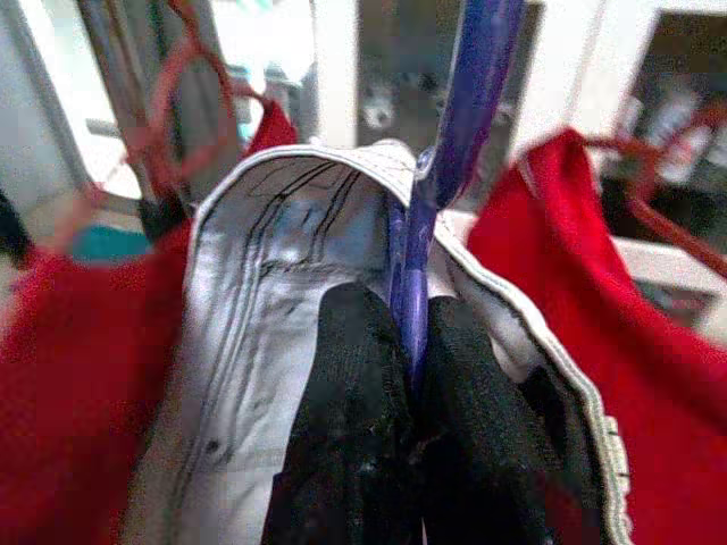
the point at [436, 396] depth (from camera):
2.7 inches
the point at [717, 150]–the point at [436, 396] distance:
32.3 inches
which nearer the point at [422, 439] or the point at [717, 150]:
the point at [422, 439]
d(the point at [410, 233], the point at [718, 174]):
32.3 inches
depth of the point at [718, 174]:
27.3 inches
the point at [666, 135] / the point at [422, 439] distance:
30.2 inches
